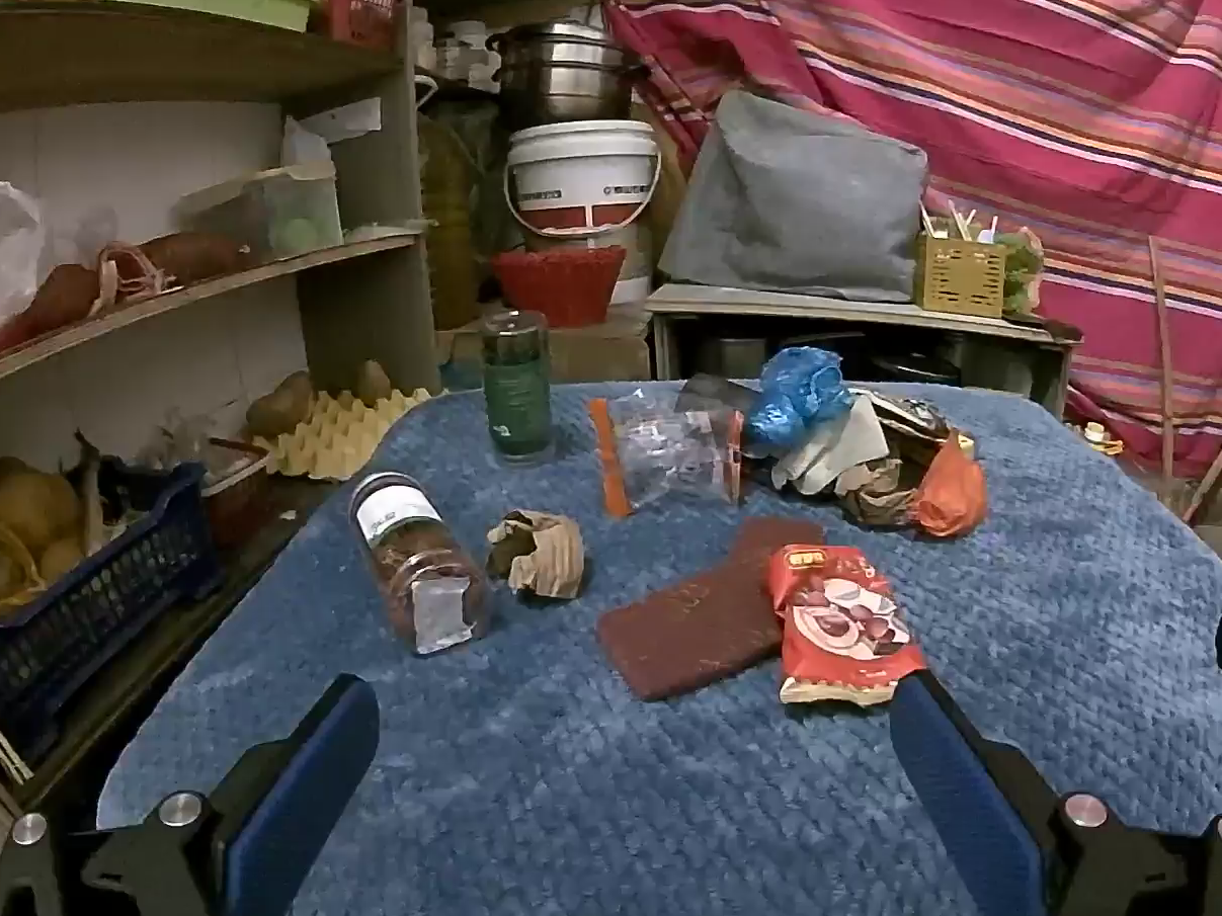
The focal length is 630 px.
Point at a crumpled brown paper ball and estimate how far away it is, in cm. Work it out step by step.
Pixel: (543, 555)
Edge pixels: (536, 511), (536, 596)
Size in the image = 596 − 511 = 85 px
Actual size ≈ 5.0 cm
Distance from the camera = focal length × actual size ÷ size in the image = 630 × 5.0 ÷ 85 = 37.1 cm
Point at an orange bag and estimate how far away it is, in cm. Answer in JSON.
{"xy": [951, 492], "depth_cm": 39.7}
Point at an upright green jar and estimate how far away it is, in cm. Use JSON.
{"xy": [515, 388], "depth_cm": 48.9}
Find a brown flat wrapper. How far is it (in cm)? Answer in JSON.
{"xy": [702, 620], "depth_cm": 31.1}
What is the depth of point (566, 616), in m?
0.341
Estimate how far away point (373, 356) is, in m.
0.964
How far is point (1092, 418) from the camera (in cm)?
126.2
